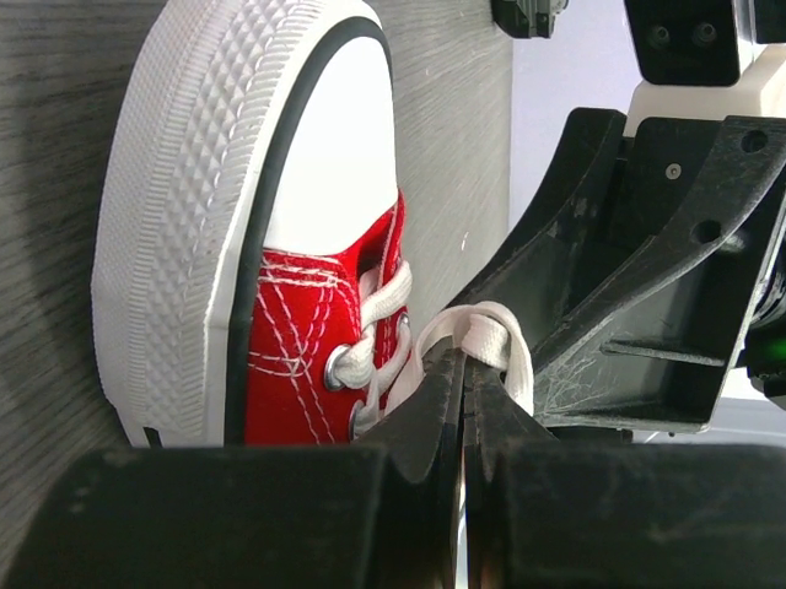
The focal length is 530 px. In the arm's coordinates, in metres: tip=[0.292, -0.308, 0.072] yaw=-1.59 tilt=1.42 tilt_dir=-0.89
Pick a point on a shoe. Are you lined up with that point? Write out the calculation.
Shoe: at (251, 285)
Spot straight below the gripper: (458, 360)
Error right in the picture ≈ -0.061 m
Error up in the picture ≈ 0.031 m
Picture right, in the arm's axes = (cos(yaw), sin(yaw)) = (cos(-1.59), sin(-1.59)) = (-0.019, -1.000)
Picture up, in the arm's axes = (-sin(yaw), cos(yaw)) = (1.000, -0.019)
Move = error right × picture right + error up × picture up = -0.061 × (-0.019, -1.000) + 0.031 × (1.000, -0.019) = (0.032, 0.060) m
New position = tip + move = (0.292, -0.308) + (0.032, 0.060) = (0.324, -0.248) m
Length of the move = √(0.032² + 0.060²) = 0.068 m
Lined up (within 0.02 m)? 0.068 ≥ 0.02, so no
